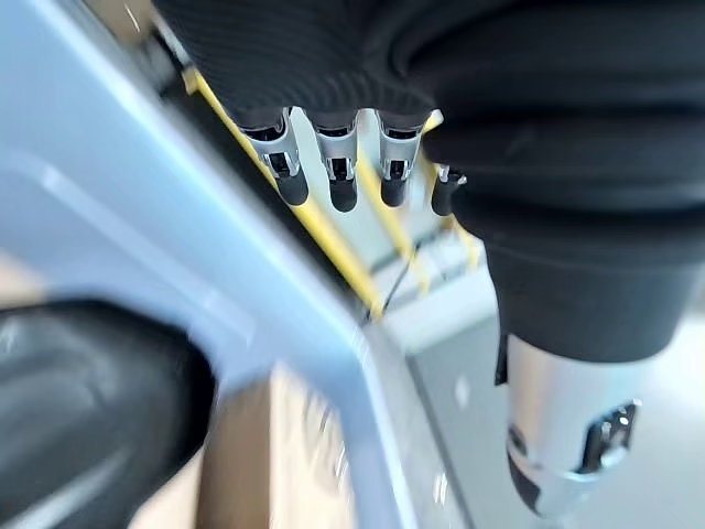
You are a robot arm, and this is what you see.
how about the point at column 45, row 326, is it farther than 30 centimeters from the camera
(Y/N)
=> N
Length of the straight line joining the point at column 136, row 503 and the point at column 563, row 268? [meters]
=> 0.232 meters
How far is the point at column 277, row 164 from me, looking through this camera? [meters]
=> 0.160 meters
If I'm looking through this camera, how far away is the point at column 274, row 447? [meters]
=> 0.264 meters
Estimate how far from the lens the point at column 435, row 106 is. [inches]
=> 2.5 inches
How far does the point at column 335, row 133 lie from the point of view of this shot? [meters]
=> 0.155 meters
